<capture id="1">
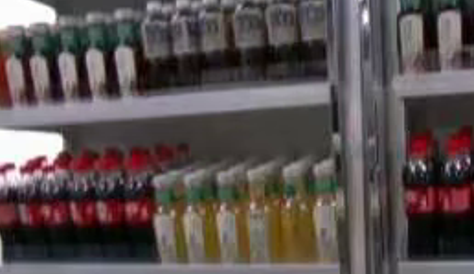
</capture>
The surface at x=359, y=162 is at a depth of 3.4 ft.
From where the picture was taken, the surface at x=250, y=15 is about 4.2 ft away.
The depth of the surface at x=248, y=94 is 4.0 ft.
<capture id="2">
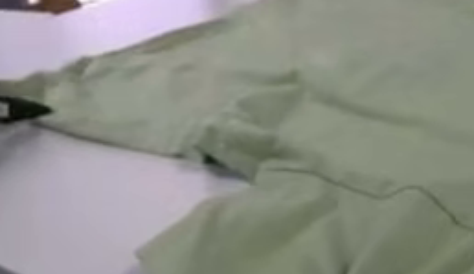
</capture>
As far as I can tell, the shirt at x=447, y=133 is 1.2 ft from the camera.
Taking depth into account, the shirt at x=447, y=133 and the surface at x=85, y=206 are 0.7 ft apart.
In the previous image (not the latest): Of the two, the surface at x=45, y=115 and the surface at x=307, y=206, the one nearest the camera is the surface at x=307, y=206.
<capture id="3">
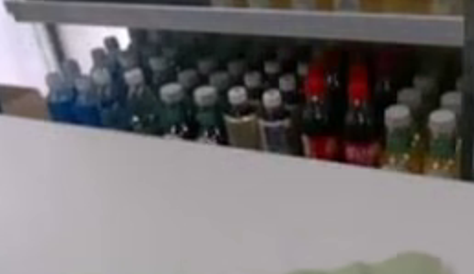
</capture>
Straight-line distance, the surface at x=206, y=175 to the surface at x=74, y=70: 3.3 ft.
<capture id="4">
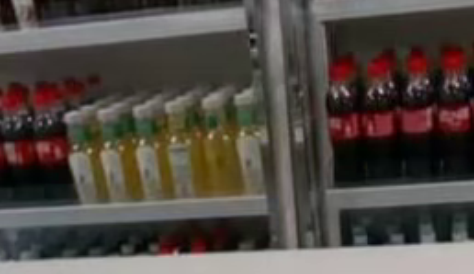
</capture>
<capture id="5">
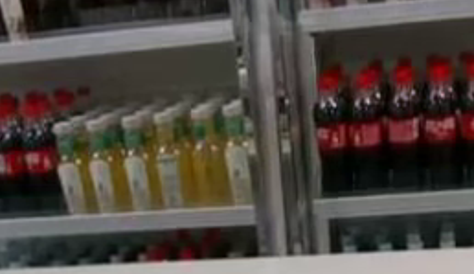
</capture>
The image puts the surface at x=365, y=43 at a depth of 4.7 ft.
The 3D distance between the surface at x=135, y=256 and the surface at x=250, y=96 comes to 1.9 ft.
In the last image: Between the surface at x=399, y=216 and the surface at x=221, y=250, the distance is 1.4 ft.
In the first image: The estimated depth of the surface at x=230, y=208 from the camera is 4.2 ft.
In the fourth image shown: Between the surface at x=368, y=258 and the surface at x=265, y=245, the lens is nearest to the surface at x=368, y=258.
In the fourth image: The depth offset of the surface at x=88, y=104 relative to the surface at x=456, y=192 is 1.1 ft.
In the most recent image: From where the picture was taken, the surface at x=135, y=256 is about 4.8 ft away.
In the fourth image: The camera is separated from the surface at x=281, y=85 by 3.5 ft.
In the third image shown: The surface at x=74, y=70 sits 4.3 ft from the camera.
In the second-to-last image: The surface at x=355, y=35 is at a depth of 4.6 ft.
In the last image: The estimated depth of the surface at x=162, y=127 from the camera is 4.2 ft.
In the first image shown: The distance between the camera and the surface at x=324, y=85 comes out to 3.9 ft.
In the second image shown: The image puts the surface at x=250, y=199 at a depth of 1.0 ft.
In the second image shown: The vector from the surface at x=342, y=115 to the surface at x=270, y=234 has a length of 0.5 ft.
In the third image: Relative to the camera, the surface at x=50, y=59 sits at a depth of 7.3 ft.
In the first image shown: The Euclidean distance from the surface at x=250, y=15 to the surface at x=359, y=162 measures 1.4 ft.
